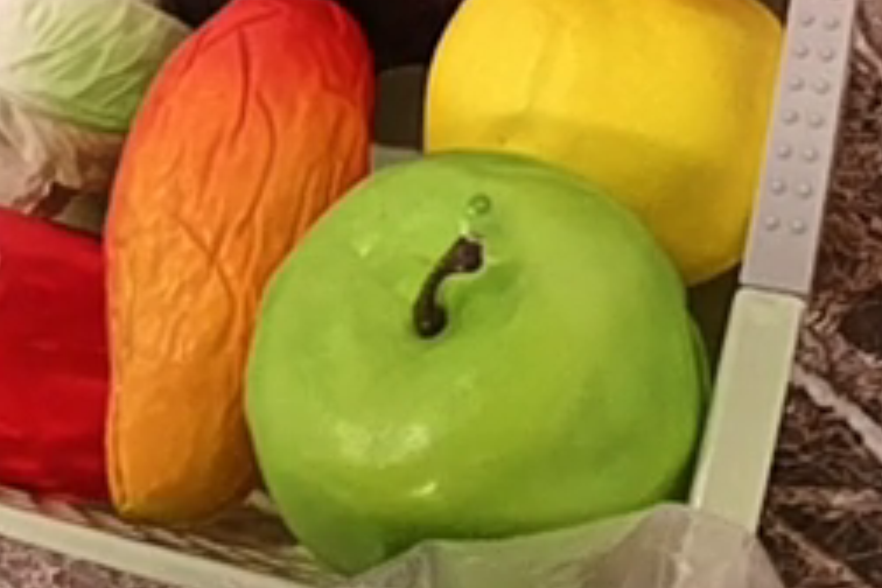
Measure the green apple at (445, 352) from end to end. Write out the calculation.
True span ≈ 6.9 cm
Edge pixels: (250, 394), (685, 302)
Span in pixels = √((685 − 250)² + (394 − 302)²) = 445 px
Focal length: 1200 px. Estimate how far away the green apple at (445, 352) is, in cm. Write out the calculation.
Distance = focal length × true span / span in pixels = 1200 × 6.9 / 445 = 18.6 cm
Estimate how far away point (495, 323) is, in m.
0.172
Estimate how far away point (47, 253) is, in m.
0.251
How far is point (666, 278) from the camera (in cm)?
18.0
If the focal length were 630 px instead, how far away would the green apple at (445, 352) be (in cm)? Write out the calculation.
Distance = focal length × true span / span in pixels = 630 × 6.9 / 445 = 9.8 cm
